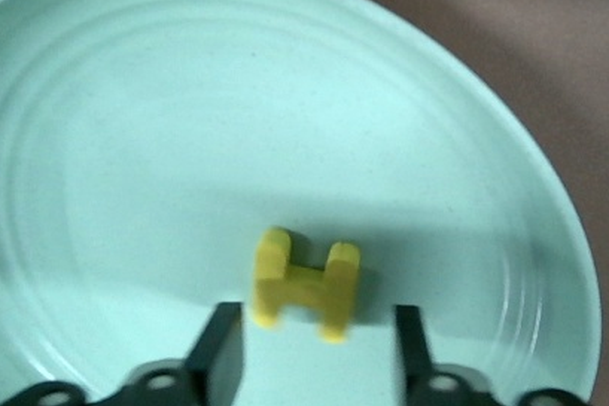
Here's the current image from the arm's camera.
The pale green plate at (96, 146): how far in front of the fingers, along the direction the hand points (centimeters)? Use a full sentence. Counting only the direction the gripper points, the pale green plate at (96, 146) is ahead of the jaw tips by 1.1 centimeters.
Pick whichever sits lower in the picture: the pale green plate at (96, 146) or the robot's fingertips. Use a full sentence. In the picture, the robot's fingertips appear lower than the pale green plate at (96, 146).
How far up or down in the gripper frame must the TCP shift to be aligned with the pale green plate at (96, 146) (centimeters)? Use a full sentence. The up/down move of the end effector in its own frame that lines it up with the pale green plate at (96, 146) is 5.8 centimeters up.
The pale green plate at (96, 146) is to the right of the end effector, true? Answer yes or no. No.
